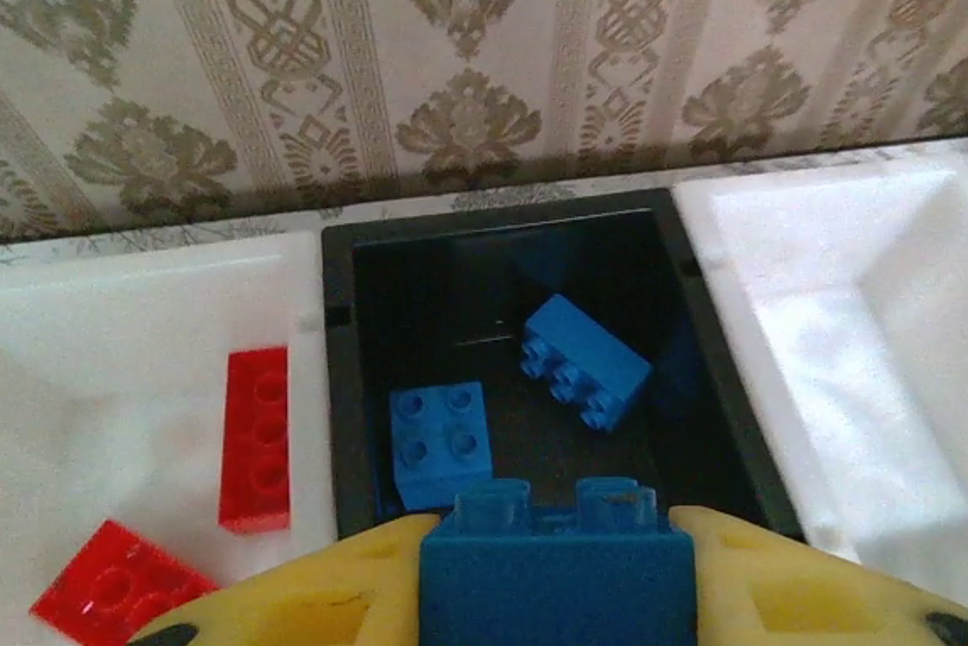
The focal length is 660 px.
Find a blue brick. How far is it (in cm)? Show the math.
Position in the image: (436, 421)
Endpoints: (433, 388), (446, 504)
Size in the image = √((446 - 433)² + (504 - 388)²) = 117 px
Real size ≈ 3.9 cm
Depth = focal length · real size / size in the image = 660 · 3.9 / 117 = 22.0 cm
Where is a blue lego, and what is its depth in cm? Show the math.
Position in the image: (595, 372)
Endpoints: (527, 323), (631, 404)
Size in the image = √((631 - 527)² + (404 - 323)²) = 132 px
Real size ≈ 4.9 cm
Depth = focal length · real size / size in the image = 660 · 4.9 / 132 = 24.5 cm
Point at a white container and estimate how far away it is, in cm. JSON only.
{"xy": [119, 345], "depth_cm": 22.7}
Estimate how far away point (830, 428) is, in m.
0.274
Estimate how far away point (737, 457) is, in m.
0.186
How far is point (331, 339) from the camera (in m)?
0.192
